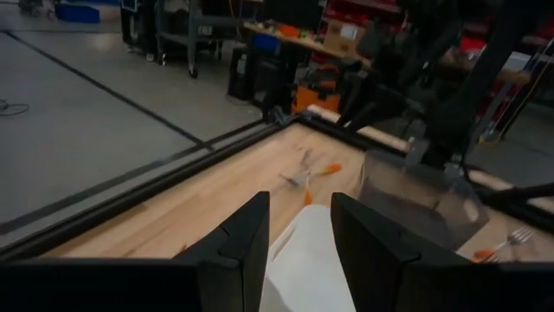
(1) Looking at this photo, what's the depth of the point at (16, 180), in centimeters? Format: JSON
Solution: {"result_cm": 150.0}
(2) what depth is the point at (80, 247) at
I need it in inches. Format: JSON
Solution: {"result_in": 12.9}
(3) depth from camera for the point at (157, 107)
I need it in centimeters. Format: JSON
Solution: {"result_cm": 257.9}
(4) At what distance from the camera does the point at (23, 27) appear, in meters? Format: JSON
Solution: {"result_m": 3.714}
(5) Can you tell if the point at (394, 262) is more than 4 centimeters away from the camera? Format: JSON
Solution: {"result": true}
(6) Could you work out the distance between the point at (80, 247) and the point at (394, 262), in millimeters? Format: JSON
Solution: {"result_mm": 380}
